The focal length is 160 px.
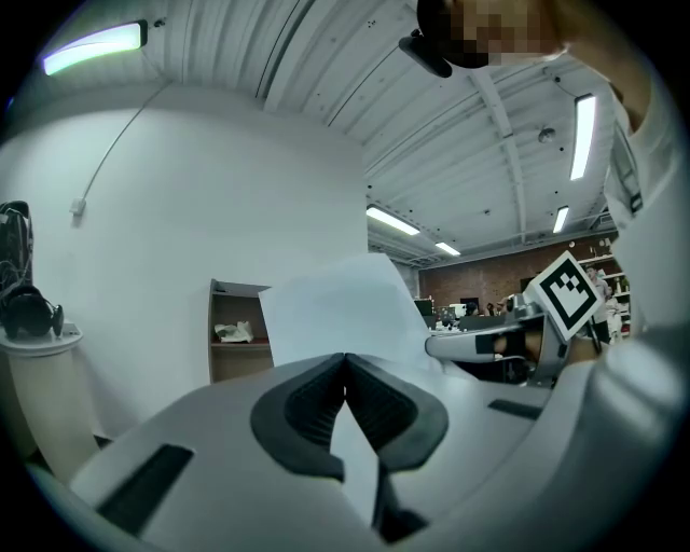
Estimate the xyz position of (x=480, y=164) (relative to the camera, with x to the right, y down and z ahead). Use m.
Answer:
(1.723, -1.408, 1.476)

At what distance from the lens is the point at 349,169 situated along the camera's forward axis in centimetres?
131.5

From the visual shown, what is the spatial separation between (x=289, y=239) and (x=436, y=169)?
81.47 inches

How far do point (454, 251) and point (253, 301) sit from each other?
4317 millimetres

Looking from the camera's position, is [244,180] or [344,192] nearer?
[244,180]

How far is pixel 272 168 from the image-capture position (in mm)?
911

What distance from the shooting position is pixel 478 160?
1426 millimetres

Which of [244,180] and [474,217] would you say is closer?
[244,180]

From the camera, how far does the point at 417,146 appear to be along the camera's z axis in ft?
4.738

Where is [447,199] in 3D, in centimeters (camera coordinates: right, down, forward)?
(170.4, -123.9, 229.8)

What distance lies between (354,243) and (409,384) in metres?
1.175

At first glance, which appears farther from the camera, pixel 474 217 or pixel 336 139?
pixel 474 217

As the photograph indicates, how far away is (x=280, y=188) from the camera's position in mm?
931

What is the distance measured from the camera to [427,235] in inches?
133.90

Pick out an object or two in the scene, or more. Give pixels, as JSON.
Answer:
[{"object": "paper", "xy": [334, 314]}]

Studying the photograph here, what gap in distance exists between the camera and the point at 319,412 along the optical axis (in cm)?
7.2

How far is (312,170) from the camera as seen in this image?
1.087 metres

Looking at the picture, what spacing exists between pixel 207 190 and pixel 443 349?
115.3 centimetres
